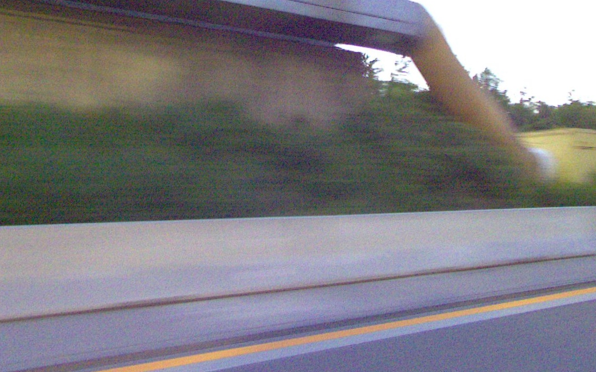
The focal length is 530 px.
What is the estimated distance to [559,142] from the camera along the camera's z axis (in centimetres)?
1825

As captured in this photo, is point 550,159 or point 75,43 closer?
point 75,43

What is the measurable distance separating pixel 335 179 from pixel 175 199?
10.6 feet

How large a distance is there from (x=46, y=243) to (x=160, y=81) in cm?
725

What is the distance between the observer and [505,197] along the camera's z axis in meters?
13.0

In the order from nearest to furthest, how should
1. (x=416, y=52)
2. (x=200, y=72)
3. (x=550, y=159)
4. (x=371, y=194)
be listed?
(x=371, y=194) < (x=200, y=72) < (x=416, y=52) < (x=550, y=159)

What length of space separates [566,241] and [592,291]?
2.68 meters

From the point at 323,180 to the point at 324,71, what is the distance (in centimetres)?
478

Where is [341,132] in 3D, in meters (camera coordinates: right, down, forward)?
(1.03, -1.23, 12.37)

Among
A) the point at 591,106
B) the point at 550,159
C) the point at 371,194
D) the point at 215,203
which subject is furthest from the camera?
the point at 591,106

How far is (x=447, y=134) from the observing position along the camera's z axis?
1374cm

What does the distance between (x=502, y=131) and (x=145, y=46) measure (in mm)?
10744

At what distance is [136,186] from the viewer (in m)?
8.23

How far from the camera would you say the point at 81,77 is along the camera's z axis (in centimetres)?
1104

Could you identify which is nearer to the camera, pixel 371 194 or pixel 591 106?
pixel 371 194

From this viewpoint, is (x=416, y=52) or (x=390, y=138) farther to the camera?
(x=416, y=52)

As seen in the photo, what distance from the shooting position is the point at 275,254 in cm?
629

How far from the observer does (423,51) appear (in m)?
13.8

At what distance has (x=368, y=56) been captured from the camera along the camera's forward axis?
1468 centimetres

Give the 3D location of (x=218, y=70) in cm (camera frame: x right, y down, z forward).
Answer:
(-188, -266, 1249)

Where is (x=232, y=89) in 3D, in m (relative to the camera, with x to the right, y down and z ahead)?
(-1.58, -2.23, 12.66)

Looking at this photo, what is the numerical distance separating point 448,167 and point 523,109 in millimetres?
56227

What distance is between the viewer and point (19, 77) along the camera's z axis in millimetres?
10427
